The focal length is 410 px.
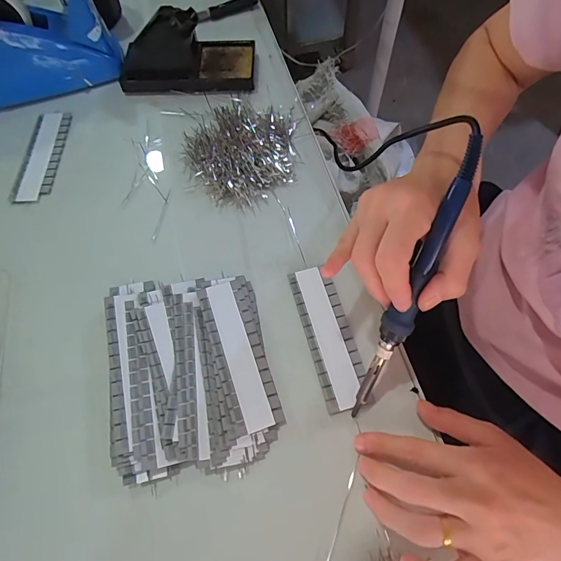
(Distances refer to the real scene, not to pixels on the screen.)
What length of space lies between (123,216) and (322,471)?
30.2 centimetres

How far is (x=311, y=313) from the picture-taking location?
14.30 inches

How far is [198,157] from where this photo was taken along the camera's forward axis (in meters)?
0.435

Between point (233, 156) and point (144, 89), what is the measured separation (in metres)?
0.161

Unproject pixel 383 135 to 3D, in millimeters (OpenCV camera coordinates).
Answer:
(260, -367, 1010)

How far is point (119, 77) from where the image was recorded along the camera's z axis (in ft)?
1.628

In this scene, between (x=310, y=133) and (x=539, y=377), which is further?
(x=310, y=133)

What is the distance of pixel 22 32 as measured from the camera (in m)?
0.429

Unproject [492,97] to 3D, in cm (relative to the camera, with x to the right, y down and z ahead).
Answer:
(19.7, -17.1, 36.9)

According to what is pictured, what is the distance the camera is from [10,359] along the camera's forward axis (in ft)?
1.166

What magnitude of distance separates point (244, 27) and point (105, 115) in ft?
0.743

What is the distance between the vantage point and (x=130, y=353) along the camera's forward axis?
1.117 feet

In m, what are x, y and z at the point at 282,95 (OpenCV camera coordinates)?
(0.002, -0.224, 0.484)

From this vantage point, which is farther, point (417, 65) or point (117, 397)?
point (417, 65)

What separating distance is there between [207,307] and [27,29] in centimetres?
36.5

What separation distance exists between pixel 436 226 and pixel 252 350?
174 millimetres

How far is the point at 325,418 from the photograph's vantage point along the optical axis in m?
0.327

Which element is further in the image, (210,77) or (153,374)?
(210,77)

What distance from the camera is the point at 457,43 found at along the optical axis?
67.35 inches

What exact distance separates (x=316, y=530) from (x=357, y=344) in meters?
0.138

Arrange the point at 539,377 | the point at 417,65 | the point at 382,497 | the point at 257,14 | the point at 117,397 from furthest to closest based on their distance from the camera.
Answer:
the point at 417,65, the point at 257,14, the point at 539,377, the point at 117,397, the point at 382,497

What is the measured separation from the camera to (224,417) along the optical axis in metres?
0.317

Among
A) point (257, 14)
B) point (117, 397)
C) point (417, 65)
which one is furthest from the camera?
point (417, 65)
